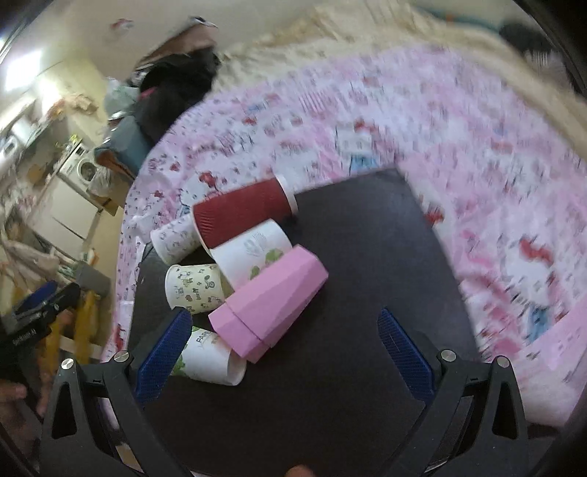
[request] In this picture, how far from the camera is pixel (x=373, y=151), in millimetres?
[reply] 330
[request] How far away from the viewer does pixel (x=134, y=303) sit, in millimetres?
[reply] 342
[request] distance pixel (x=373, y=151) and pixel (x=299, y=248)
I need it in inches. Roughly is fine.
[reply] 9
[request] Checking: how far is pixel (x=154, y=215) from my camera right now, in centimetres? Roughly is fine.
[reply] 43
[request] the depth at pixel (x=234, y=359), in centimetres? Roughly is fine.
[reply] 20
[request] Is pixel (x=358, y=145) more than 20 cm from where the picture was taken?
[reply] yes
